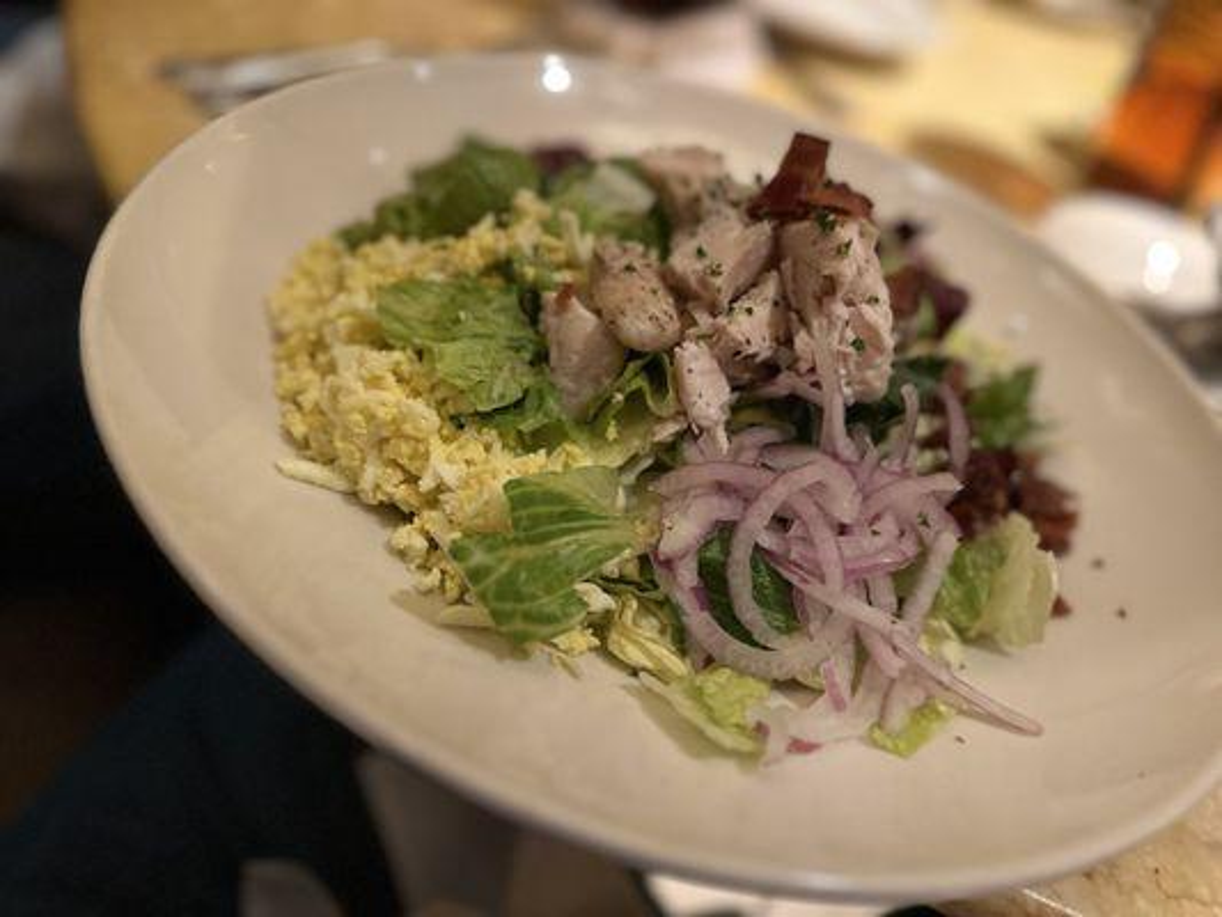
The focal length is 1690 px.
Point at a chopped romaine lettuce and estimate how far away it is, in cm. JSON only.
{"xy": [450, 196], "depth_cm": 45.5}
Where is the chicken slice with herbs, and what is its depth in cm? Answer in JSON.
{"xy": [840, 299], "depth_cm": 39.2}
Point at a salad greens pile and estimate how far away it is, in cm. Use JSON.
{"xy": [601, 503], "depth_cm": 38.3}
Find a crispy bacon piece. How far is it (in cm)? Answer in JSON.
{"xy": [1014, 494], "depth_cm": 44.2}
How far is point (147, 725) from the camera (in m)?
0.51
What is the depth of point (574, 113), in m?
0.53
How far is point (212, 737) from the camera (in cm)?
51.9
